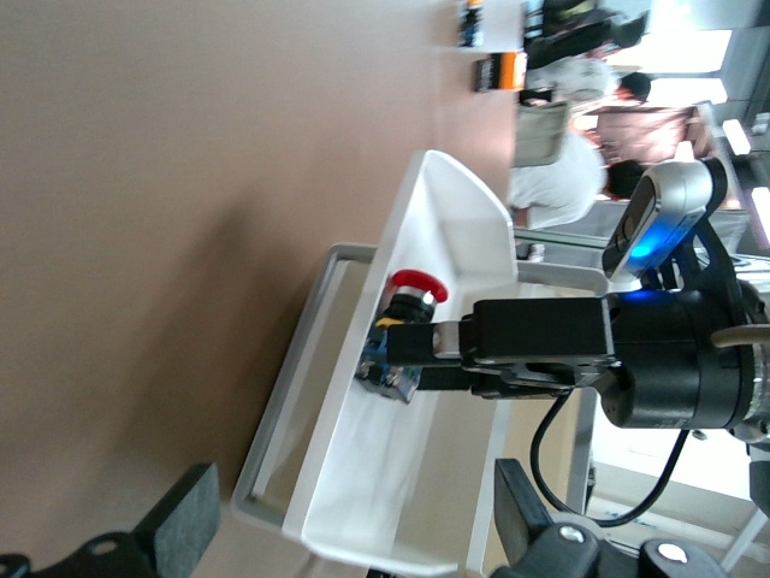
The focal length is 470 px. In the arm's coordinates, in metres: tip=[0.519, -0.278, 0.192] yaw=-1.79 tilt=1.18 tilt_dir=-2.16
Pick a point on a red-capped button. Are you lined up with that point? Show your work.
Red-capped button: pixel (407, 277)
Spot straight below the gripper: (9, 355)
Error right in the image ≈ 0.166 m
Error up in the image ≈ 0.002 m
Image right, in the arm's axes = (cos(yaw), sin(yaw)) = (cos(-1.79), sin(-1.79)) = (-0.217, -0.976)
Image up, in the arm's axes = (-sin(yaw), cos(yaw)) = (0.976, -0.217)
Move = error right · image right + error up · image up = 0.166 · (-0.217, -0.976) + 0.002 · (0.976, -0.217) = (-0.034, -0.162) m
New position = tip + move = (0.519, -0.278) + (-0.034, -0.162) = (0.485, -0.440) m
Length of the move = √((-0.034)² + (-0.162)²) = 0.166 m
Lined up (within 0.02 m)? 0.166 ≥ 0.02, so no
